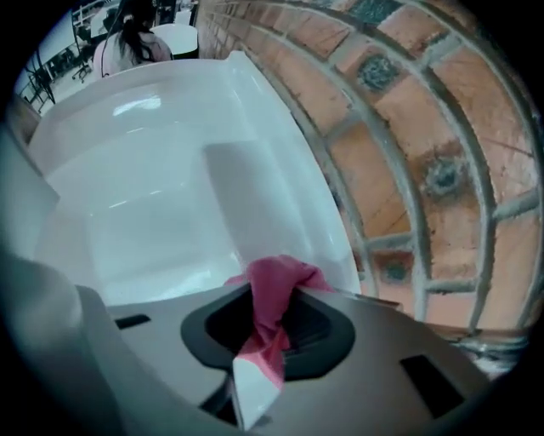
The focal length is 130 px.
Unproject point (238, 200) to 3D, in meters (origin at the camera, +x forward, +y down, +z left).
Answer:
(0.148, -0.019, 0.040)

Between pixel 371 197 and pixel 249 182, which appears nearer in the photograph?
pixel 371 197

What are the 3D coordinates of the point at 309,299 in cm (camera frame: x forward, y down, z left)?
(7.5, 5.5, -2.5)

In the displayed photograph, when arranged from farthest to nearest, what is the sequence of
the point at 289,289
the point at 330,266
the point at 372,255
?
the point at 330,266
the point at 372,255
the point at 289,289

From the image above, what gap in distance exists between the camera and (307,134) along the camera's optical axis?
14.7 centimetres

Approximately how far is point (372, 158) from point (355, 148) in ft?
0.07

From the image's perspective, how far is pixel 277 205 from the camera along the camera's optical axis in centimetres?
15.4

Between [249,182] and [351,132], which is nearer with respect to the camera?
[351,132]

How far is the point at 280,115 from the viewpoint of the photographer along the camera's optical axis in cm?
15.6

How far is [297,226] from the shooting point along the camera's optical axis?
152 mm

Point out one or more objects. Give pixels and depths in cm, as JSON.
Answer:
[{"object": "cloth", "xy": [274, 294], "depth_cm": 8.8}]

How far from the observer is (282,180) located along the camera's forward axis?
0.512ft

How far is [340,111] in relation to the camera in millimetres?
100

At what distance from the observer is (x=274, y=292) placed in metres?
0.09

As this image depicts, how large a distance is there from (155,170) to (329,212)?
228 mm

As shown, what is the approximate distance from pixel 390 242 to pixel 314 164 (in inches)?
4.79

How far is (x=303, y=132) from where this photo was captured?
0.15 meters

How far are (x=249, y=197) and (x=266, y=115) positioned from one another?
0.13 metres
